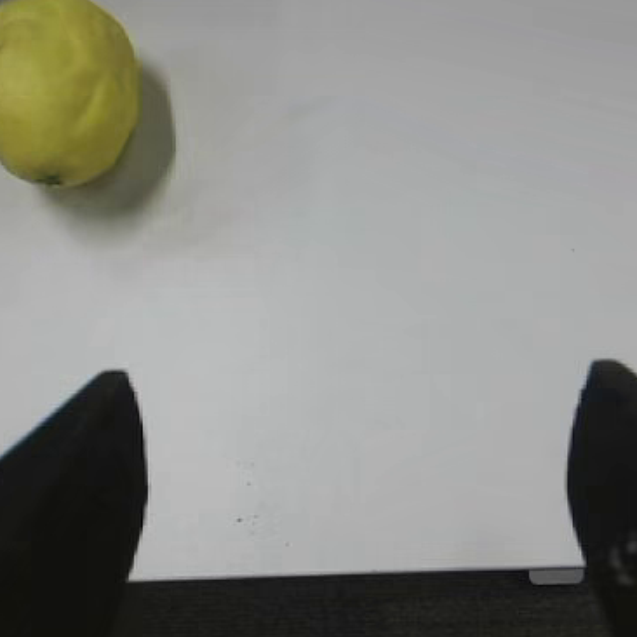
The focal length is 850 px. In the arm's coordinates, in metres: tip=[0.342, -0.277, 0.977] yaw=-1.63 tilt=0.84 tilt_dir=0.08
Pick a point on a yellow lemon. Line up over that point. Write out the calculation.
Yellow lemon: pixel (56, 84)
Spot straight below the gripper: (436, 551)
Gap right in the picture ≈ -0.133 m
Gap up in the picture ≈ 0.167 m
Picture right, in the arm's axes = (cos(yaw), sin(yaw)) = (cos(-1.63), sin(-1.63)) = (-0.059, -0.998)
Picture up, in the arm's axes = (-sin(yaw), cos(yaw)) = (0.998, -0.059)
Move = gap right × picture right + gap up × picture up = -0.133 × (-0.059, -0.998) + 0.167 × (0.998, -0.059) = (0.175, 0.123) m
Target = tip + move = (0.342, -0.277) + (0.175, 0.123) = (0.517, -0.154) m
Distance to move = √(0.175² + 0.123²) = 0.214 m
Already lined up (within 0.02 m)? 0.214 ≥ 0.02, so no
